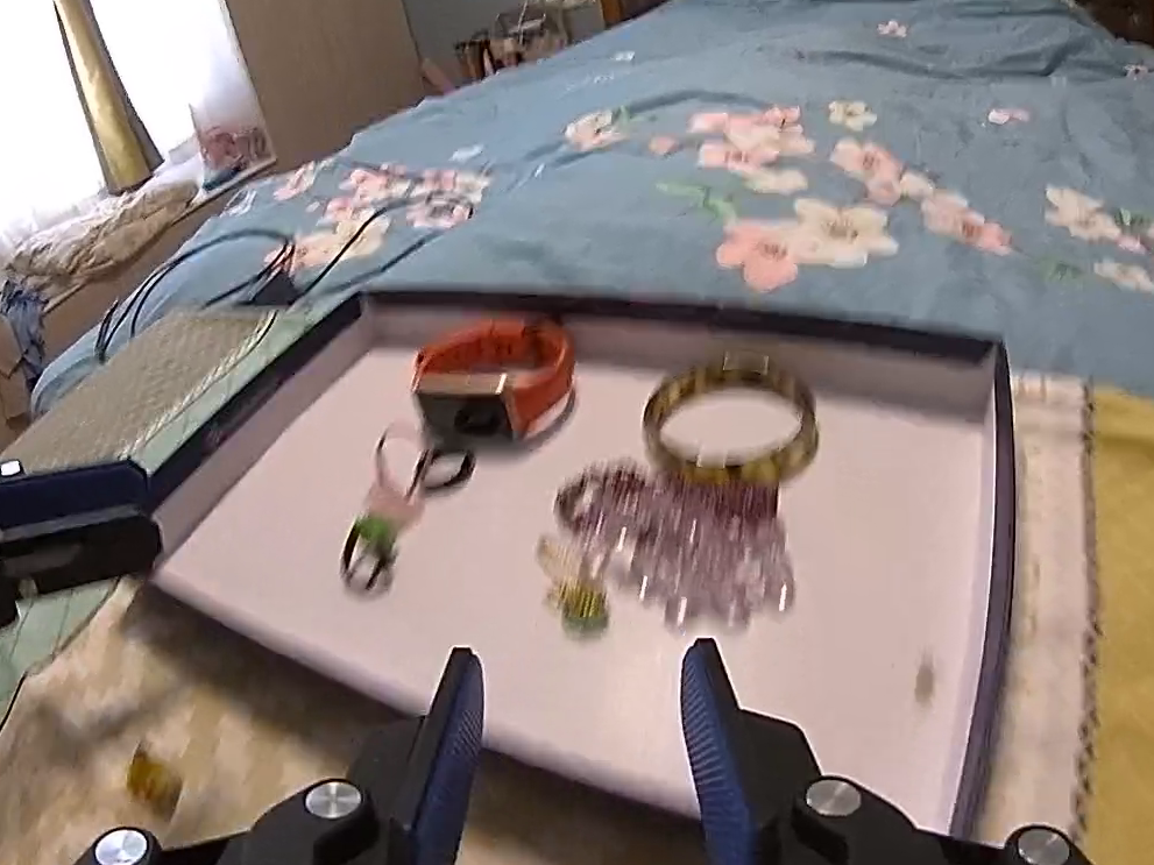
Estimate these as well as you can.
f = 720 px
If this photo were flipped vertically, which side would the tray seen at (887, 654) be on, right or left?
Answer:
Right
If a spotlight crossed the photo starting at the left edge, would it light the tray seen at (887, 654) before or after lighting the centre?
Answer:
After
